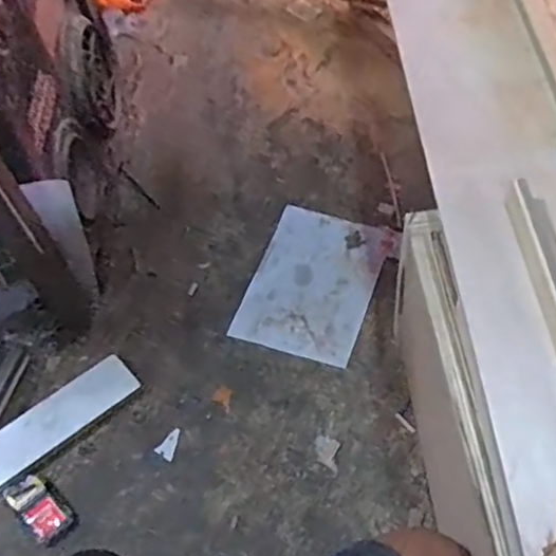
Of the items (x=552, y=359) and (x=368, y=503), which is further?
(x=368, y=503)

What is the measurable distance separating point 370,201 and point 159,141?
0.421 metres

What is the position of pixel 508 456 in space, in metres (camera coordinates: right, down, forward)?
(0.220, 0.169, 0.606)

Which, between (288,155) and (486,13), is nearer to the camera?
(486,13)

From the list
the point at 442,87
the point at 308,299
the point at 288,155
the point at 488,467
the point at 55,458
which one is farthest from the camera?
the point at 288,155

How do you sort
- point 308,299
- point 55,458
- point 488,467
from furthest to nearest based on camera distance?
point 308,299 → point 55,458 → point 488,467

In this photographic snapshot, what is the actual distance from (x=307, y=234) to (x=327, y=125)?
0.272 m

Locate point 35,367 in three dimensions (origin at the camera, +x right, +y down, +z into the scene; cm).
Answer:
(-36.6, 13.9, 105.5)

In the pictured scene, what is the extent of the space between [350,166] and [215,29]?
0.468 metres

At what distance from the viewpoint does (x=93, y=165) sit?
1121 mm

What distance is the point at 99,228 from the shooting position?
115.4 centimetres

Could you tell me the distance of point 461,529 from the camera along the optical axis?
2.871ft

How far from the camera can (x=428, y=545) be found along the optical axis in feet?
2.189

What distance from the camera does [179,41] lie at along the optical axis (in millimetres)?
1484

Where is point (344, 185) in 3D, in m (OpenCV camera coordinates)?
(0.124, -0.167, 1.250)

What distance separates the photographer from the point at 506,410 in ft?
2.063

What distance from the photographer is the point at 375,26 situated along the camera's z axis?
1.444 m

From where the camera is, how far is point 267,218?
1216 millimetres

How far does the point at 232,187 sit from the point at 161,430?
1.546 feet

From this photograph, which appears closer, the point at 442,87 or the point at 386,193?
the point at 442,87

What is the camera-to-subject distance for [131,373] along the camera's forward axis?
1.059 meters

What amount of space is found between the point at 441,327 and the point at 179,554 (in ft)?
1.550

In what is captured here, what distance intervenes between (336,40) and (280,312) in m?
0.662
